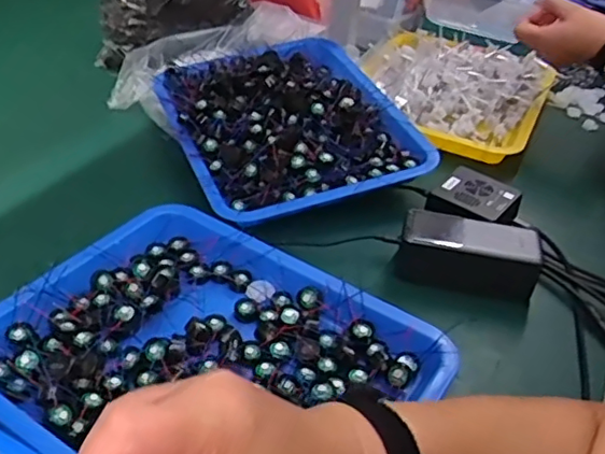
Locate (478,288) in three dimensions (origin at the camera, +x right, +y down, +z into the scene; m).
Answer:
(0.171, 0.060, 0.608)

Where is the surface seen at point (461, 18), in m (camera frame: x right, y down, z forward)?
(0.227, -0.297, 0.891)

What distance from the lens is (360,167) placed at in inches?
28.26

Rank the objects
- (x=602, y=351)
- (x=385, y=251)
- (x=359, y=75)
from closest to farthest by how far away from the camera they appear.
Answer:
(x=602, y=351)
(x=385, y=251)
(x=359, y=75)

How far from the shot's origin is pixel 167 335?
1.708 feet

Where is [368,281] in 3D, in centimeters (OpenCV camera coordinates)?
(6.6, 5.4, 62.0)

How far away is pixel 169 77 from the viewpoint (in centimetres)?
83.0

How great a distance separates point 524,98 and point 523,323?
1.424ft

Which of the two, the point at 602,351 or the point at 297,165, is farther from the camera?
the point at 297,165

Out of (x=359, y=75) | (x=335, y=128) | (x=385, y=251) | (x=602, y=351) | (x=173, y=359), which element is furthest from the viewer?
(x=359, y=75)

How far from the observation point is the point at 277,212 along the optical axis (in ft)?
2.105

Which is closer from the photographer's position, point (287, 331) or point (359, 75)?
point (287, 331)

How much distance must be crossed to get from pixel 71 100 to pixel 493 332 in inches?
24.44

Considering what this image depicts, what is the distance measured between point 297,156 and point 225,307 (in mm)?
211

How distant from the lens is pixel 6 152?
2.750 feet

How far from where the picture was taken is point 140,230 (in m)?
0.608

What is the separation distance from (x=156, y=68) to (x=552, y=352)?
604 millimetres

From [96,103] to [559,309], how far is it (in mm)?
635

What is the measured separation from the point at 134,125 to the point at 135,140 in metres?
0.021

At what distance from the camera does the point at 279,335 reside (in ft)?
1.701

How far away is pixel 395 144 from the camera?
74.5cm

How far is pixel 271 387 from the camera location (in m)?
0.482

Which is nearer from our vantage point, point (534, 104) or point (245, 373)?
point (245, 373)
